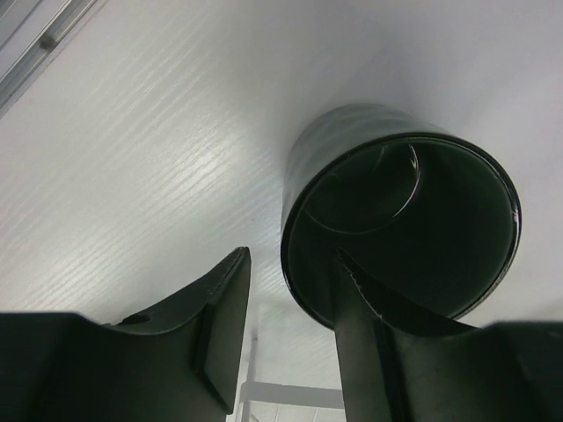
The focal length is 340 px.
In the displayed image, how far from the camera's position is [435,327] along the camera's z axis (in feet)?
0.13

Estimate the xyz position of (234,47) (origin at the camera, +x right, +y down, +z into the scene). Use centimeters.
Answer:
(-2.6, -8.3, 17.3)

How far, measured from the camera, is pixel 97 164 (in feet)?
0.65

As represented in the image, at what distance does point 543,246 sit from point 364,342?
0.22 m

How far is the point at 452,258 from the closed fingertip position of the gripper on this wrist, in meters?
0.07

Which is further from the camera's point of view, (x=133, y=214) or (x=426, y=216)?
(x=133, y=214)

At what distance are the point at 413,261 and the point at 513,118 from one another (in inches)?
3.96

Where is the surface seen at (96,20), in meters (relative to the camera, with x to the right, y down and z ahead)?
(-0.094, -0.094, 0.168)

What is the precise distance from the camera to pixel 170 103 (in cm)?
18.5

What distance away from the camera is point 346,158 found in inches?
4.35

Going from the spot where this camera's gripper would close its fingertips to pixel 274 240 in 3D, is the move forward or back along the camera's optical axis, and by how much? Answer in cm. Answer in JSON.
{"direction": "forward", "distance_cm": 7.4}

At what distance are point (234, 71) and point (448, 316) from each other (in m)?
0.15

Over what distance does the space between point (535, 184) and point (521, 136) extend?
1.34 inches

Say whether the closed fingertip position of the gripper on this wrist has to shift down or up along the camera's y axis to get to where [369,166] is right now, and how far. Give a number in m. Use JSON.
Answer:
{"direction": "up", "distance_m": 0.045}

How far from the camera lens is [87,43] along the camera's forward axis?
0.17 m

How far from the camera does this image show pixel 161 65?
176 millimetres

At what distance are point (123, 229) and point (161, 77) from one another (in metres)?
0.10

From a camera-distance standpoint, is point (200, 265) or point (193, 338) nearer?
point (193, 338)

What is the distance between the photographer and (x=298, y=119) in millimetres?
189

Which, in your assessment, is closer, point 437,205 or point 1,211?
point 437,205

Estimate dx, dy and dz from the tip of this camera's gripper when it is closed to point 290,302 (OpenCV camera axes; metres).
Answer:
(0.002, 0.046, 0.097)

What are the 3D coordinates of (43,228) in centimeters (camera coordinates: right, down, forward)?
(-15.5, 1.1, 21.8)

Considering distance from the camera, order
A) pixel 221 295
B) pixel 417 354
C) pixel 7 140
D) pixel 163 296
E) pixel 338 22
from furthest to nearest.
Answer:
pixel 163 296 > pixel 7 140 > pixel 338 22 > pixel 221 295 > pixel 417 354

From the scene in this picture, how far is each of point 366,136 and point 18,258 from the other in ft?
0.80

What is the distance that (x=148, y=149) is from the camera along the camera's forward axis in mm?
196

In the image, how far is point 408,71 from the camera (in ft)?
0.58

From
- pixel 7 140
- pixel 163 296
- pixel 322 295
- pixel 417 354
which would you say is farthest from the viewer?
pixel 163 296
